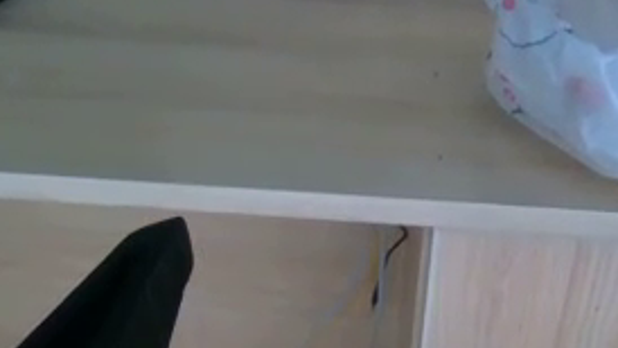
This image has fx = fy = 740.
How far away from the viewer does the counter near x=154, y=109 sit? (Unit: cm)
54.3 cm
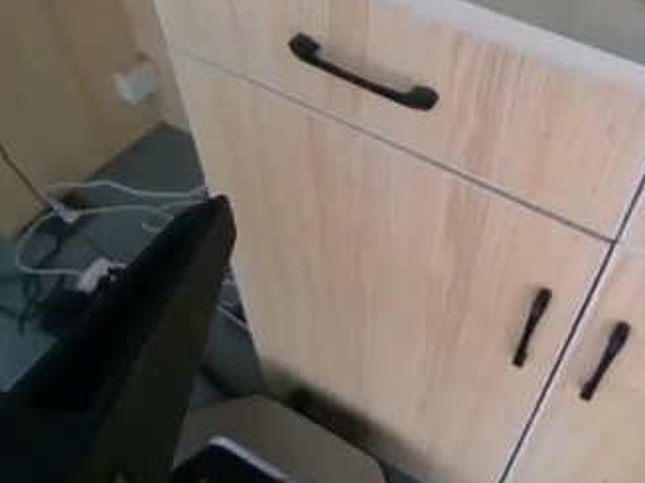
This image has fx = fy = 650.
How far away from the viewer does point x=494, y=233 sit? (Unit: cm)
54.4 cm
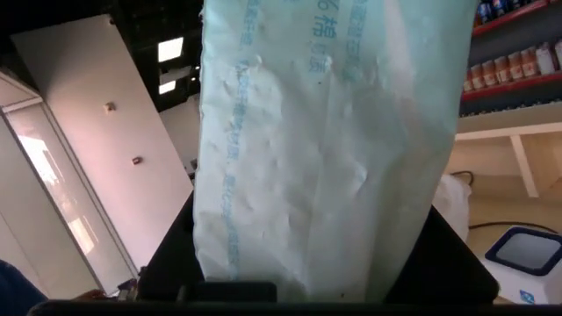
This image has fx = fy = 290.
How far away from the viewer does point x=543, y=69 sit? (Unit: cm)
178.7 cm
